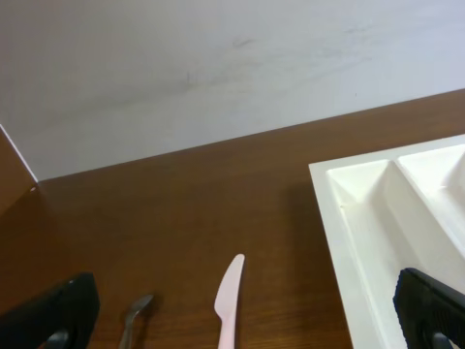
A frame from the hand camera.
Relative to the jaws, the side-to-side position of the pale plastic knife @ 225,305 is 22 mm left.
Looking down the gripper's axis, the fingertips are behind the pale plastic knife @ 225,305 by 137 mm.
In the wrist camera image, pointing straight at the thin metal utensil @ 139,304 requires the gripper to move down.
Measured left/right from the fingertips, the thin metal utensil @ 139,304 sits 108 mm left.
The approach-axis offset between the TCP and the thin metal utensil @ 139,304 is 150 mm.
